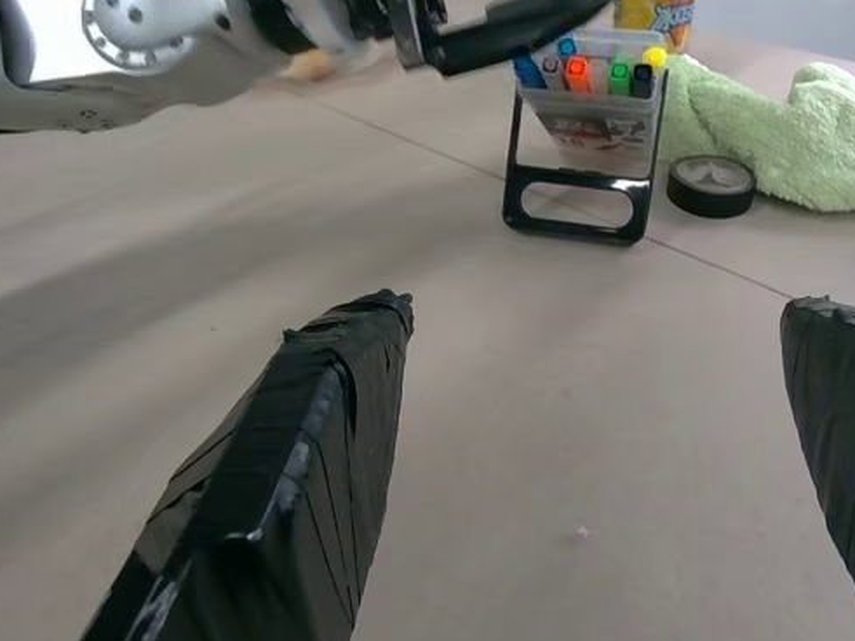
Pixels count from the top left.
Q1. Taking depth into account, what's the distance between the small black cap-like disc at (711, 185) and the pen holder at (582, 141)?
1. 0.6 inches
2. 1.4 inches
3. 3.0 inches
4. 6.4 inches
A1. 3.

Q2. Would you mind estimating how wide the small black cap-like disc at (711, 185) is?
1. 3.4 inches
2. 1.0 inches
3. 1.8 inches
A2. 3.

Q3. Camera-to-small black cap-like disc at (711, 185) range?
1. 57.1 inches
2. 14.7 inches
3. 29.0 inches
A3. 2.

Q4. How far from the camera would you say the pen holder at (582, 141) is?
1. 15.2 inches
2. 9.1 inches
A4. 1.

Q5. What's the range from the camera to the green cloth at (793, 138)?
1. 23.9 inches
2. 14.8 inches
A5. 2.

